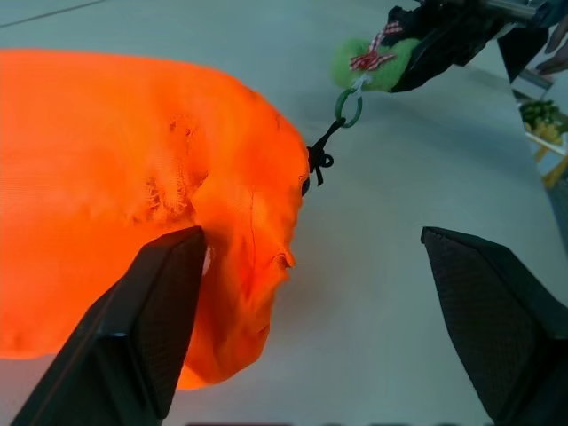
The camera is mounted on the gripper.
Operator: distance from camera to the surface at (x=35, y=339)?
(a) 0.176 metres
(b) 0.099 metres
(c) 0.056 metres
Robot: b
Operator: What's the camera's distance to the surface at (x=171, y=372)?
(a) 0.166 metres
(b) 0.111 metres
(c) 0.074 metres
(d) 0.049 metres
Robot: c
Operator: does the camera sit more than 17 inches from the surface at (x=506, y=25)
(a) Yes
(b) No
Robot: b
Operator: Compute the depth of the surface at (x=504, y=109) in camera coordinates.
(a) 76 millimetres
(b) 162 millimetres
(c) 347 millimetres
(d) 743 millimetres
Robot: c
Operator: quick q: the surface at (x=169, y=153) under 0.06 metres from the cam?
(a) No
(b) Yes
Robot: a
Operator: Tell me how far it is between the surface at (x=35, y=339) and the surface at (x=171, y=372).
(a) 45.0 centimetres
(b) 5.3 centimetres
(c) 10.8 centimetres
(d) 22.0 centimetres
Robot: b
